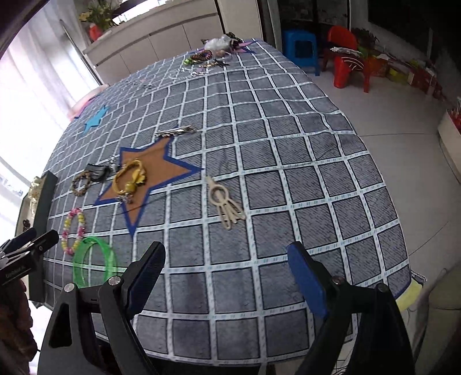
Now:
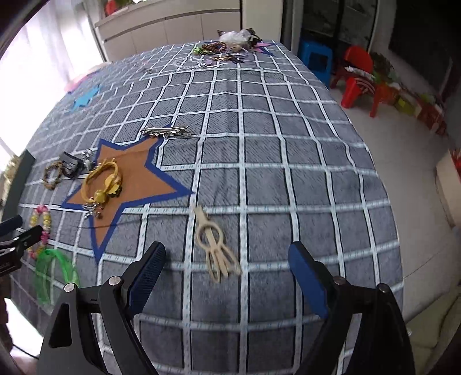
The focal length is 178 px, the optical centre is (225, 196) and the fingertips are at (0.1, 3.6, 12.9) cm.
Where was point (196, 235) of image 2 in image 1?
[209, 197]
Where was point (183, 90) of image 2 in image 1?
[182, 98]
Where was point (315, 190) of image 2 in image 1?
[297, 152]
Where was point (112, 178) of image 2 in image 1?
[138, 171]
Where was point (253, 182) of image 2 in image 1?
[246, 153]
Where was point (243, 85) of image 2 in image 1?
[231, 84]
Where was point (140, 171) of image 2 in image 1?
[160, 163]
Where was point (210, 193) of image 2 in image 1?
[215, 167]
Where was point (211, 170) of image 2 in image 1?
[214, 152]
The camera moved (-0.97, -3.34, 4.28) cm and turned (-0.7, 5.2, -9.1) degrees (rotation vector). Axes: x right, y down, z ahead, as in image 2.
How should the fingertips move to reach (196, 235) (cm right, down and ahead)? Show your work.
Same point in image 1: (209, 197)
Lens distortion: small
With the camera's turn undone = (209, 197) rotated by (0.7, -5.2, 9.1) degrees = (193, 191)
Shift in y = 191 - 235 = -44 px
Pixels from centre = 191 - 196 = -5 px
Depth = (focal length * move down - pixels from centre * move ahead) / shift = (178 * (-3.34) - (-5) * 4.28) / (-44) = (-594.52 - (-21.4)) / (-44) = -573.12 / (-44) = 13.0 cm
Right of the camera = (x - centre x) * depth / focal length = (196 - 225) * 13.0 / 178 = -2.1 cm
Down from the camera = (y - centre y) * depth / focal length = (235 - 196) * 13.0 / 178 = 2.8 cm
Offset = (right, down, depth) - fingertips = (-2.1, 2.8, 13.0) - (0.1, 3.6, 12.9) = (-2.2, -0.8, 0.1) cm
Between the fingers? maybe
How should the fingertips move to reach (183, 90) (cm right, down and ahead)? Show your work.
Same point in image 1: (182, 98)
Lens distortion: too large to triangulate
Depth by eye ~ 22.4 cm
Right of the camera ~ -6.2 cm
Down from the camera ~ -15.8 cm
Offset = (right, down, depth) - fingertips = (-6.2, -15.8, 22.4) - (0.1, 3.6, 12.9) = (-6.3, -19.4, 9.5) cm
Between the fingers? no
